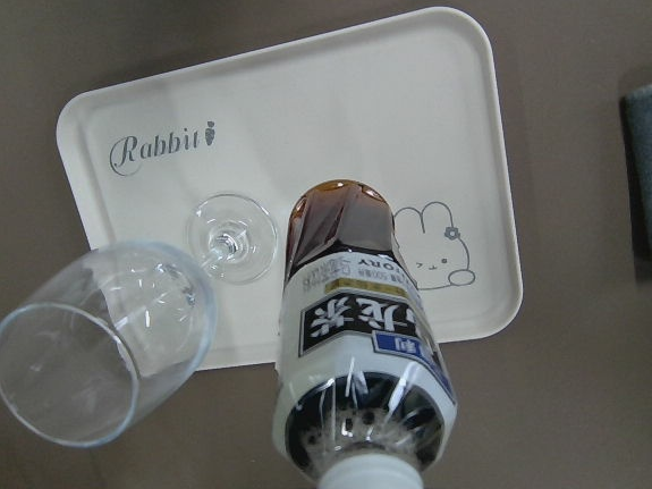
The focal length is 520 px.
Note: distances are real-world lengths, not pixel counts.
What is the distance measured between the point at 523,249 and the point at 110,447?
1.272 ft

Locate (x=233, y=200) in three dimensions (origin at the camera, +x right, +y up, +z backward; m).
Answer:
(-0.068, 0.033, -0.385)

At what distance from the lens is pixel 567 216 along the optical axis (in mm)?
350

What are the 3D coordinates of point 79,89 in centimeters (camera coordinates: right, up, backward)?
(-18.0, 11.4, -38.2)

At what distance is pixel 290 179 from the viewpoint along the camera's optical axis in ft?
1.226

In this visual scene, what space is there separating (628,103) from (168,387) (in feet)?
1.009

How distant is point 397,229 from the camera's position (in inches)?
14.59

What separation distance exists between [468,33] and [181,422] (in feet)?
1.231

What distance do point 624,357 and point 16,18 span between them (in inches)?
19.57

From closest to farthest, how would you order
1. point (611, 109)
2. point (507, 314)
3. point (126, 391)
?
1. point (126, 391)
2. point (611, 109)
3. point (507, 314)

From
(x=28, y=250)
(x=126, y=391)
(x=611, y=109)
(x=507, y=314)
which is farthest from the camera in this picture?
(x=28, y=250)

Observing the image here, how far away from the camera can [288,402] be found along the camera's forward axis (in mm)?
166

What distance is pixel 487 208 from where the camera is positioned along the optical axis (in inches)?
14.01

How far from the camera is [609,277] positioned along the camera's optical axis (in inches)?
14.02

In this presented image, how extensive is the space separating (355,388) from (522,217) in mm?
243

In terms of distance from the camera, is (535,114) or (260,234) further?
(260,234)

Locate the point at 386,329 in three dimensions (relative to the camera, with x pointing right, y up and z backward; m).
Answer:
(0.020, -0.028, -0.174)

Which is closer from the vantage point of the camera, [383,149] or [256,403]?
[383,149]

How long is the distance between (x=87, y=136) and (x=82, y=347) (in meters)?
0.227

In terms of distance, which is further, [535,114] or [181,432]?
[181,432]

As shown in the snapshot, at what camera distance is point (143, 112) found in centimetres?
37.7

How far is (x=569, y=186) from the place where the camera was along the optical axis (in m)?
0.344

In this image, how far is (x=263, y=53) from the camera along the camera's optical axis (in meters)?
0.351
